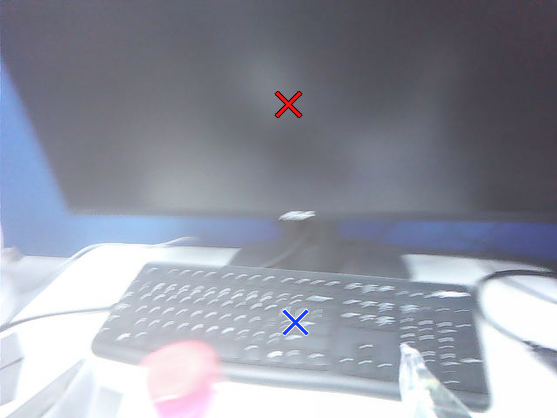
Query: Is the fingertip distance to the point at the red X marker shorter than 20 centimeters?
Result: no
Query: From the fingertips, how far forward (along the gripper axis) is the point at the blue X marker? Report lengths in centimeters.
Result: That'd be 26 centimeters.
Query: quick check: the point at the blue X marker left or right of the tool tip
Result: Right, judging by the image.
